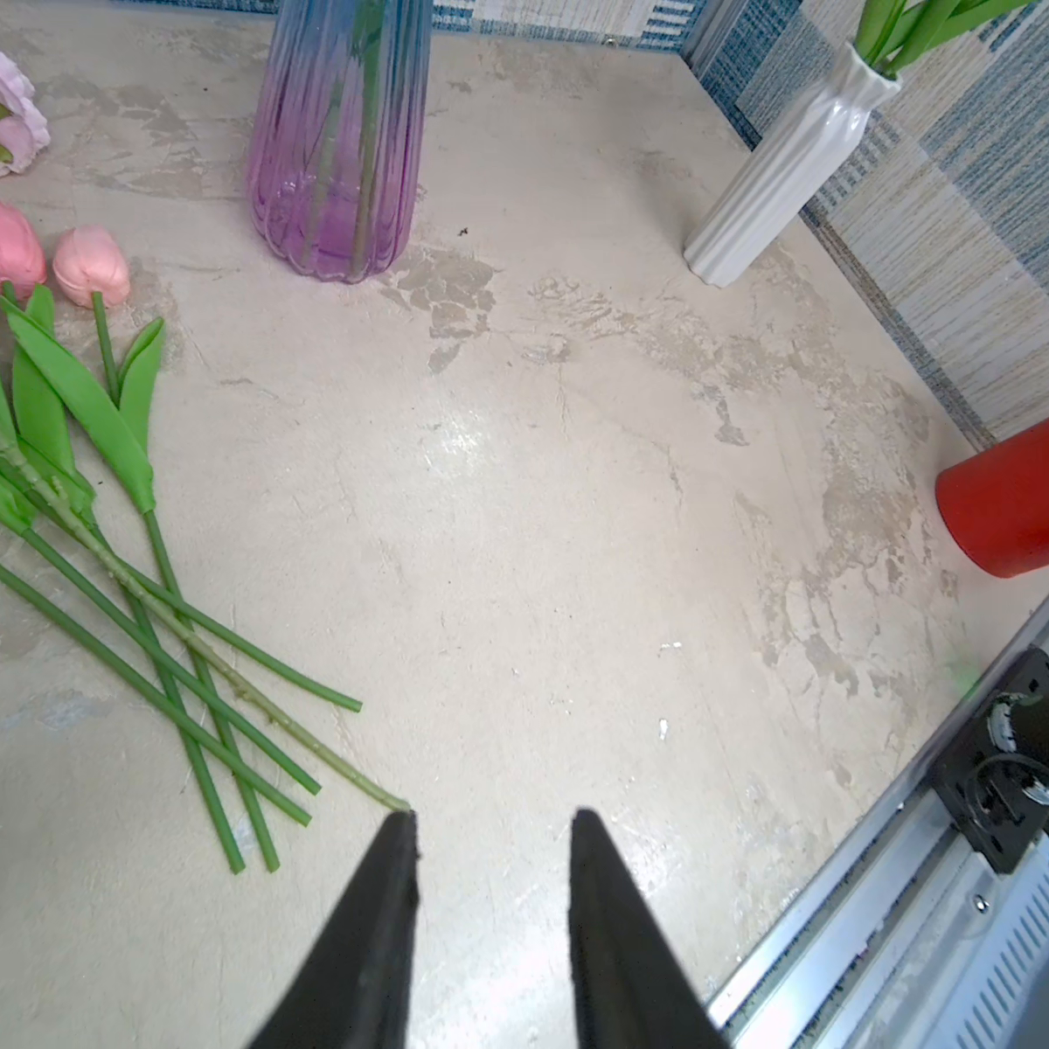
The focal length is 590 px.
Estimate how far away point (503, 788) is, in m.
0.300
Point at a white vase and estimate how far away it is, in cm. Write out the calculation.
Pixel: (815, 136)
Opposite edges: (758, 145), (815, 193)
Apparent span = √((815 − 758)² + (193 − 145)²) = 75 px
Real span ≈ 5.8 cm
Distance from the camera = focal length × real span / apparent span = 590 × 5.8 / 75 = 45.6 cm
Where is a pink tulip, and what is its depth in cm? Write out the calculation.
Pixel: (92, 267)
Opposite edges: (86, 225), (93, 292)
Apparent span = √((93 − 86)² + (292 − 225)²) = 67 px
Real span ≈ 3.5 cm
Distance from the camera = focal length × real span / apparent span = 590 × 3.5 / 67 = 30.8 cm
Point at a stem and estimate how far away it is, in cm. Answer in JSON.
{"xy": [22, 587], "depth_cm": 25.6}
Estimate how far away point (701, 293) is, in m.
0.544
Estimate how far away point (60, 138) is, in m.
0.365
